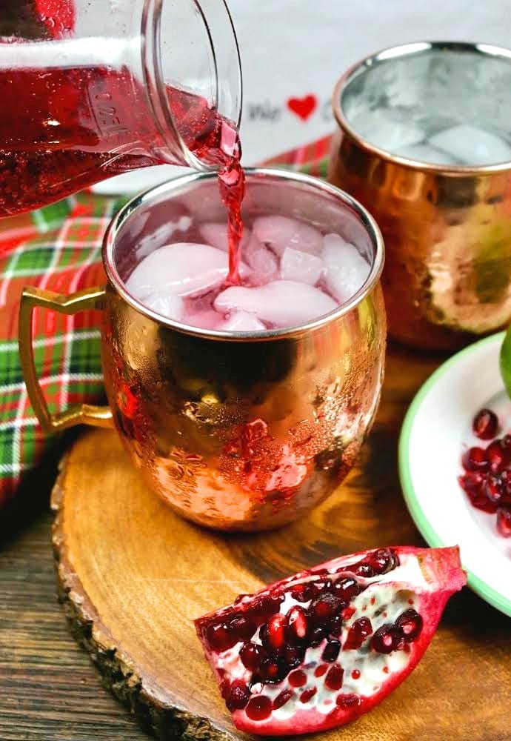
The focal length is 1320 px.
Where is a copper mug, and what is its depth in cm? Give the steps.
Pixel: (229, 383)
Endpoints: (147, 193), (298, 513)
Size in the image = √((298 - 147)² + (513 - 193)²) = 354 px
Physical size ≈ 10.9 cm
Distance from the camera = focal length · physical size / size in the image = 1320 · 10.9 / 354 = 40.6 cm
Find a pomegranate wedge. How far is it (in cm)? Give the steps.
Pixel: (328, 638)
Endpoints: (221, 693), (461, 569)
Size in the image = √((461 - 221)² + (693 - 569)²) = 270 px
Physical size ≈ 8.0 cm
Distance from the camera = focal length · physical size / size in the image = 1320 · 8.0 / 270 = 39.1 cm
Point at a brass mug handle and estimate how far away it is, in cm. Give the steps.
Pixel: (29, 362)
Endpoints: (47, 291), (65, 427)
Size in the image = √((65 - 47)² + (427 - 291)²) = 137 px
Physical size ≈ 4.5 cm
Distance from the camera = focal length · physical size / size in the image = 1320 · 4.5 / 137 = 43.4 cm
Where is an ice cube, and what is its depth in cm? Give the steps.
Pixel: (277, 302)
Endpoints: (216, 299), (336, 305)
Size in the image = √((336 - 216)² + (305 - 299)²) = 120 px
Physical size ≈ 3.8 cm
Distance from the camera = focal length · physical size / size in the image = 1320 · 3.8 / 120 = 41.8 cm
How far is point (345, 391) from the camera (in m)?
0.405
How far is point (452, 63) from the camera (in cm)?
53.2
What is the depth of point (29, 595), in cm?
46.5
